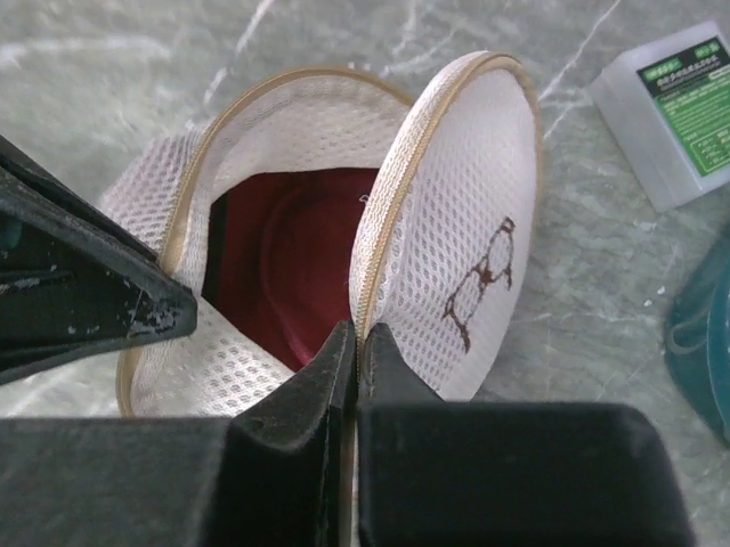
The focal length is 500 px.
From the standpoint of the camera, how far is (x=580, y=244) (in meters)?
0.324

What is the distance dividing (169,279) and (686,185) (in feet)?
1.024

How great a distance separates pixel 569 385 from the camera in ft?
0.994

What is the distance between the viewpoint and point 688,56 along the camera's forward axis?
0.315m

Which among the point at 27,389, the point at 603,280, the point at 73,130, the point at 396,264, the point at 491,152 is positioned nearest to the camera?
the point at 396,264

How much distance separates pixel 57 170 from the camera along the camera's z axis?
0.291 metres

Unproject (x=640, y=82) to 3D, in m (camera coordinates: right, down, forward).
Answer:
(0.175, -0.122, 0.305)

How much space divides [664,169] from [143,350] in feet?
1.057

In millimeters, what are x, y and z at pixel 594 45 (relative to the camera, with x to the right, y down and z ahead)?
(171, -170, 358)

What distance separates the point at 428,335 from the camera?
0.168 m

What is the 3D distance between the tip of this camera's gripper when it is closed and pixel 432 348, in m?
0.033

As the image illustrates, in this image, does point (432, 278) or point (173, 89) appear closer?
point (432, 278)

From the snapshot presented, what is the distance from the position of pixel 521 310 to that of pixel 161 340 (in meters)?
0.231

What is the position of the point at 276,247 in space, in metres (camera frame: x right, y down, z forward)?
(-0.037, -0.011, 0.212)

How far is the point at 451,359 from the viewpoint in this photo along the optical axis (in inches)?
7.13

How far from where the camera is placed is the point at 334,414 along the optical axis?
8.2 cm

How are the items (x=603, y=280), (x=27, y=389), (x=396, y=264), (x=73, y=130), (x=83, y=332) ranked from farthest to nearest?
1. (x=603, y=280)
2. (x=73, y=130)
3. (x=27, y=389)
4. (x=396, y=264)
5. (x=83, y=332)

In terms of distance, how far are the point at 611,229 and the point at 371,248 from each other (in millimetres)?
253

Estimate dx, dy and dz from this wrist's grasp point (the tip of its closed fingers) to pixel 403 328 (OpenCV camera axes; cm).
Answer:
(1.2, -0.1, 0.7)

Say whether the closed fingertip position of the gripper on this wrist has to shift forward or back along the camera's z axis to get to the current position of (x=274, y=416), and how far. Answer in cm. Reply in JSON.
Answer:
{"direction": "back", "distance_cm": 7.1}

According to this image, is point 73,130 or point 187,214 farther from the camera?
point 73,130

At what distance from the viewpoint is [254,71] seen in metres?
0.319

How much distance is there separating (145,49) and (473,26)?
0.725 ft

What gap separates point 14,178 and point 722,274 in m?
0.291

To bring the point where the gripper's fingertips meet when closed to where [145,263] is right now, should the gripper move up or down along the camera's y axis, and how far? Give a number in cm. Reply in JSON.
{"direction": "up", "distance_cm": 2.0}

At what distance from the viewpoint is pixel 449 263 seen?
17.2 cm

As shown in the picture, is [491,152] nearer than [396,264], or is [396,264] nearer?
[396,264]
